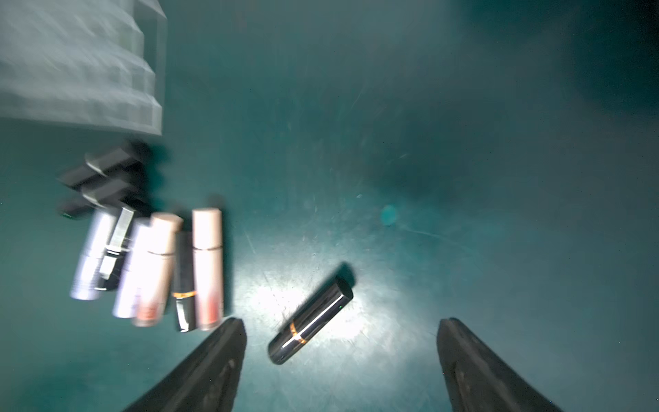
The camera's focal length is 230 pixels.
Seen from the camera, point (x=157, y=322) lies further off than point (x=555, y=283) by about 5.9 cm.
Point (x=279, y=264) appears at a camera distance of 19.9 cm.
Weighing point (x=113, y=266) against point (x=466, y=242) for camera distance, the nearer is point (x=466, y=242).
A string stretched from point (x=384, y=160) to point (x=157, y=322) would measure 25.7 cm.
